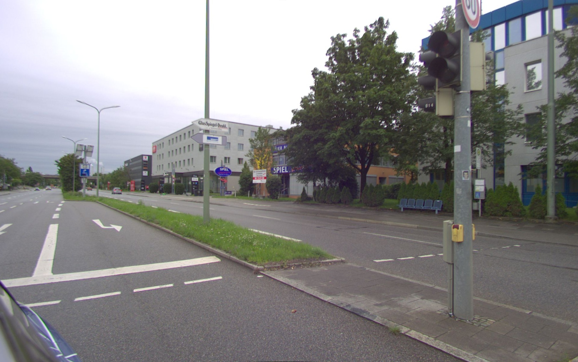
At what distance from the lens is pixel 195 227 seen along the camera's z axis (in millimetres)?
8925

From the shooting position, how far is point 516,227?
40.1ft

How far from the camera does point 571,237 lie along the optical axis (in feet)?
33.2

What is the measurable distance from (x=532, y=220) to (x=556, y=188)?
9.88m

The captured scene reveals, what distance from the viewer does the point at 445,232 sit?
39.2 ft

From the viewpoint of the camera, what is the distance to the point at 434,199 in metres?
17.7

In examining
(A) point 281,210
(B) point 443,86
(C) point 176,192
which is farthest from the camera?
(C) point 176,192

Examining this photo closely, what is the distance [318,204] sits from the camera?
2590 centimetres

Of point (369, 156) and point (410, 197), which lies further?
point (369, 156)

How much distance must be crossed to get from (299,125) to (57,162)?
60.7 meters

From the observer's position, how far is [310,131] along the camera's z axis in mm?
25350

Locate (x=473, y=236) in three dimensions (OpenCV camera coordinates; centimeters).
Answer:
(669, 195, 1062)

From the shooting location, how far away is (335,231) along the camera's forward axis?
11500 mm

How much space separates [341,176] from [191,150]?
47737mm

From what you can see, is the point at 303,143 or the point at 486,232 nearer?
the point at 486,232

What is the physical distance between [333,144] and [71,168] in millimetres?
63384

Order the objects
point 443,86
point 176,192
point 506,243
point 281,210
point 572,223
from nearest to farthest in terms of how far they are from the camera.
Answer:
1. point 443,86
2. point 506,243
3. point 572,223
4. point 281,210
5. point 176,192

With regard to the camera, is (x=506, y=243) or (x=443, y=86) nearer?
(x=443, y=86)

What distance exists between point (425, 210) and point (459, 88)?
16.5 meters

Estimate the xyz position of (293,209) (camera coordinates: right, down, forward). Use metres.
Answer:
(0.63, 2.17, 22.48)

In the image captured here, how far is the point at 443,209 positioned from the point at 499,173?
34.5 ft

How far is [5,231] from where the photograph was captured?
34.9ft

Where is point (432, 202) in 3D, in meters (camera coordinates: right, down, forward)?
(8.73, 1.28, 17.75)
